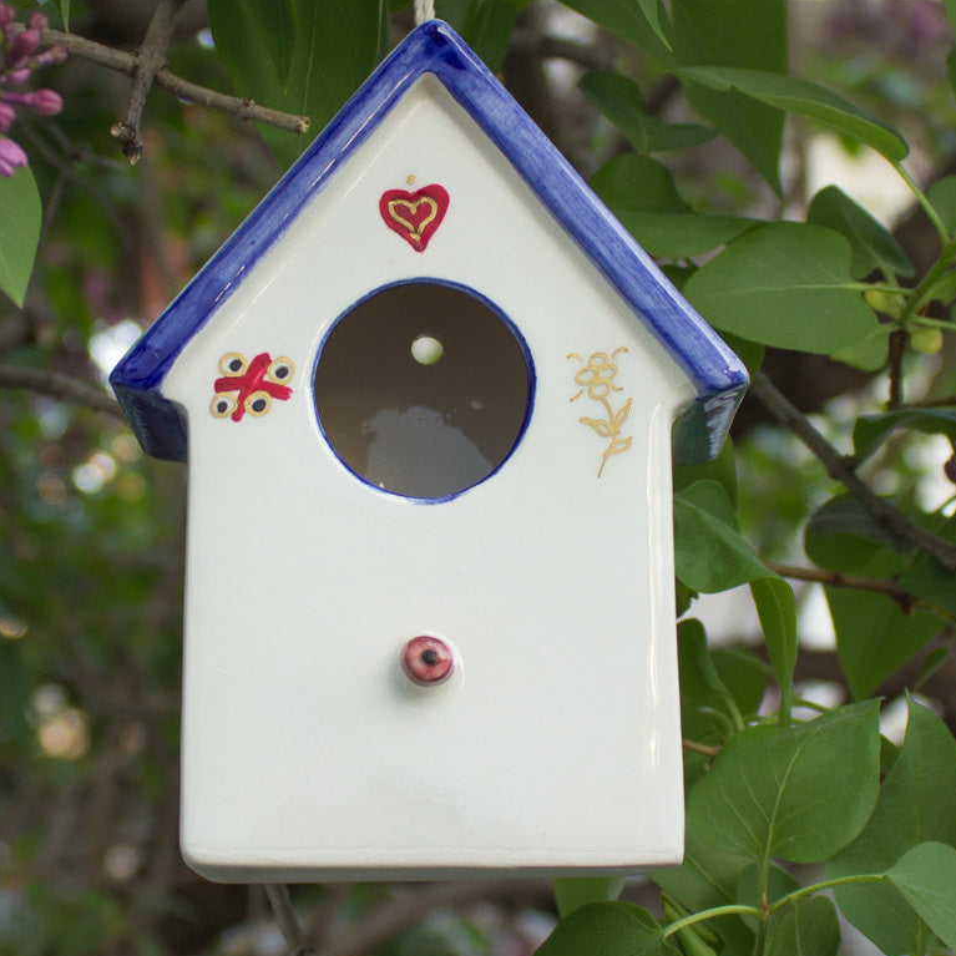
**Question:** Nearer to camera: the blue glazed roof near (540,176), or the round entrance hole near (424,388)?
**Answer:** The blue glazed roof.

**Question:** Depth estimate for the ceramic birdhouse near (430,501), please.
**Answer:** 43.6 centimeters.

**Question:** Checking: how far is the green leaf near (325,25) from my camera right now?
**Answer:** 49.3 centimeters.

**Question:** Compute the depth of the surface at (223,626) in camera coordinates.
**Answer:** 43.0 centimeters.

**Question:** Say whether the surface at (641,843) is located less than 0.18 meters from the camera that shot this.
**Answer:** No.

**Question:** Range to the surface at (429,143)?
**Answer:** 45.0 centimeters.

